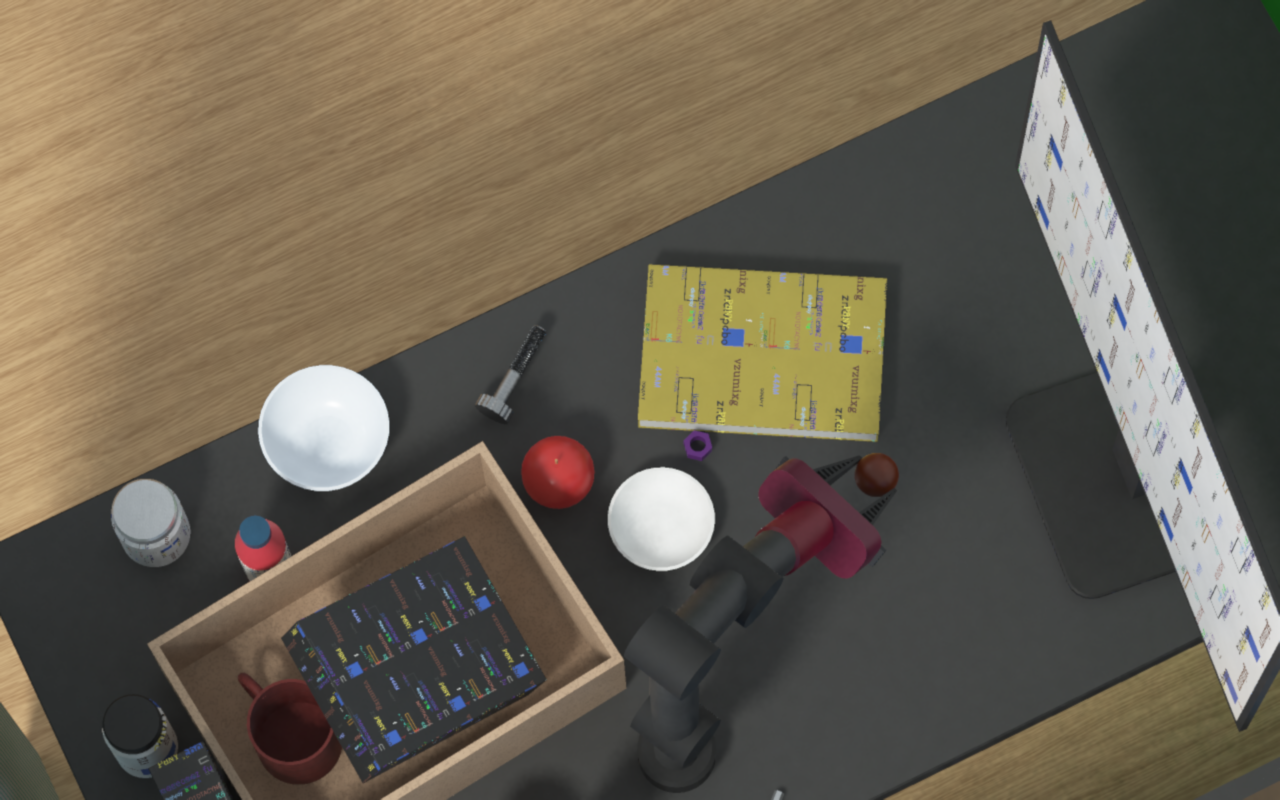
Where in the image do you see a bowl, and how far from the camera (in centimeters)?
(323, 428), 422.9 centimeters

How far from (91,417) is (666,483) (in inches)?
45.83

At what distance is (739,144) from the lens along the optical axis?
5.217 meters

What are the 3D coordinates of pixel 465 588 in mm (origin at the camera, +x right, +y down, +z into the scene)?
(-169, 183, 4068)

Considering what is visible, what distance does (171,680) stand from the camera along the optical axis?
13.243 feet

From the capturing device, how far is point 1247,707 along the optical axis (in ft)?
12.839

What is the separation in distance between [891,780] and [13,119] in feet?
5.544

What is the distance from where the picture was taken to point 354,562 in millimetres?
4179

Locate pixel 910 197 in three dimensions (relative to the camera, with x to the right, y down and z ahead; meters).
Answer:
(0.277, -0.207, 4.295)

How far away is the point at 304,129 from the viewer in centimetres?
523.3

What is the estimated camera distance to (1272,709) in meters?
4.995

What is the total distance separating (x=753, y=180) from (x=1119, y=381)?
1270 mm

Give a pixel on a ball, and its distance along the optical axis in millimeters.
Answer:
[876, 474], 4021 millimeters

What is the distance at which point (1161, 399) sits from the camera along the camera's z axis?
3.835 meters

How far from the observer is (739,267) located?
14.029 ft

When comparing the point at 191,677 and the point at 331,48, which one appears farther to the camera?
the point at 331,48

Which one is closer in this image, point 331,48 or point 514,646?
point 514,646

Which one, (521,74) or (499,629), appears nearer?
(499,629)

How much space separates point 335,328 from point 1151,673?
3.541 feet
